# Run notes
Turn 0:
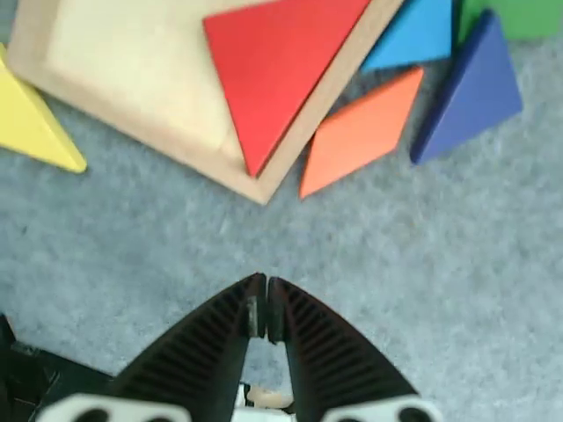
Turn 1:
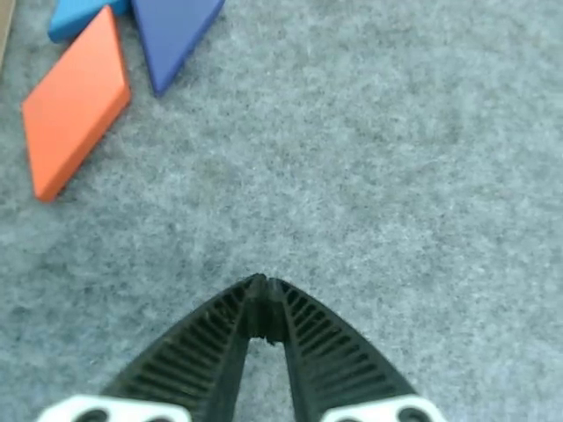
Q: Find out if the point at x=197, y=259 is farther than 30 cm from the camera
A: No.
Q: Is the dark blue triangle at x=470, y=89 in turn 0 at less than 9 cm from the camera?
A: No.
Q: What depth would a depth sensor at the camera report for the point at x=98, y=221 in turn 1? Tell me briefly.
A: 13.7 cm, roughly.
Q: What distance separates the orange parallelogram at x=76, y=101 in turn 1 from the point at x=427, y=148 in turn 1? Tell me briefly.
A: Best guess: 12.8 cm.
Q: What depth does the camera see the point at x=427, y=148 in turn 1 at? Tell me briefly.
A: 15.2 cm or so.
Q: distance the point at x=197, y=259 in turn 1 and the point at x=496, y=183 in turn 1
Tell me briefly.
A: About 11.5 cm.
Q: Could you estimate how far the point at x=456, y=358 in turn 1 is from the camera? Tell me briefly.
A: The point at x=456, y=358 in turn 1 sits about 13.8 cm away.
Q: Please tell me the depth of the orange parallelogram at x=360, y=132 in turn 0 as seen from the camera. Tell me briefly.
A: Maybe 16.7 cm.
